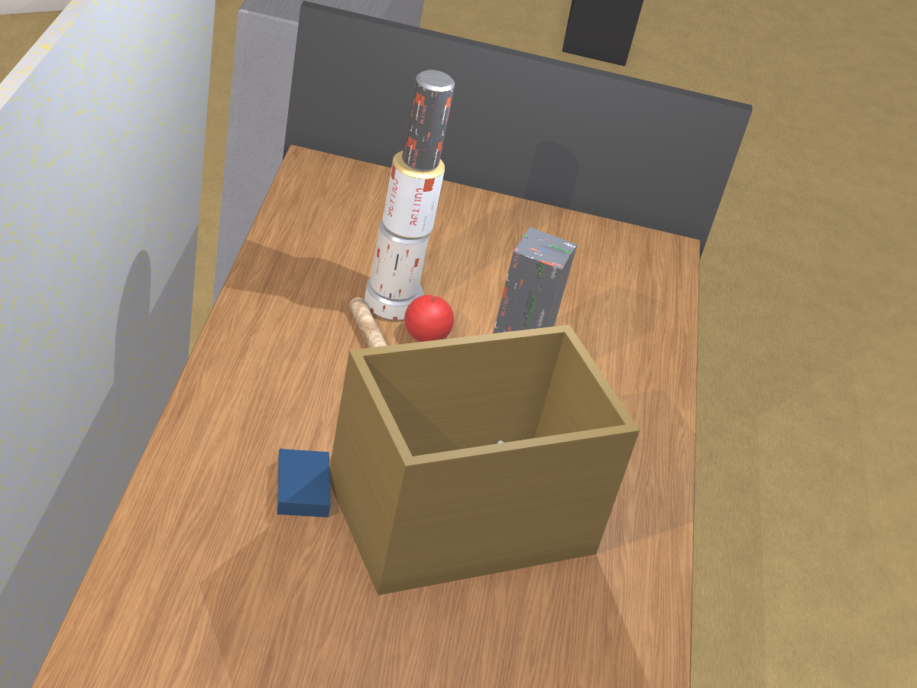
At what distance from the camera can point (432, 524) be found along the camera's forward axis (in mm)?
1663

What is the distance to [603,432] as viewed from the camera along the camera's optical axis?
1.680 metres

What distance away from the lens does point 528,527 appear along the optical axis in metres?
1.739

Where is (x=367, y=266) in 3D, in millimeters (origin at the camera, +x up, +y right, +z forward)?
(121, -141, 2220)

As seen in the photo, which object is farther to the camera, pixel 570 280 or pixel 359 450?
pixel 570 280

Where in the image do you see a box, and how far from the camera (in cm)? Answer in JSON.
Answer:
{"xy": [303, 483], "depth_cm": 180.3}

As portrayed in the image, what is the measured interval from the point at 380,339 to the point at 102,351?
1.404 ft

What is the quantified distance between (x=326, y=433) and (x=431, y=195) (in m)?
0.369

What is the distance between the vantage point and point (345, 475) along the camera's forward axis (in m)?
1.781

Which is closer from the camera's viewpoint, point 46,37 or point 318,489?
point 46,37

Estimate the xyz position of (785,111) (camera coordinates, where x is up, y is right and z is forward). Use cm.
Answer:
(69.9, 98.7, 428.8)

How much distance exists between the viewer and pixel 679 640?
1.745 m

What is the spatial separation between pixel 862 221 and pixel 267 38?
76.65 inches

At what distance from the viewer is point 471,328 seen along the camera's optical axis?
2147 mm

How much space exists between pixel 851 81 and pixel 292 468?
3.238 metres

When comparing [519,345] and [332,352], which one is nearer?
[519,345]

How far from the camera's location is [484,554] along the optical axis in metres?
1.741

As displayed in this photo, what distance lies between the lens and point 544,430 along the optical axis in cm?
190.2
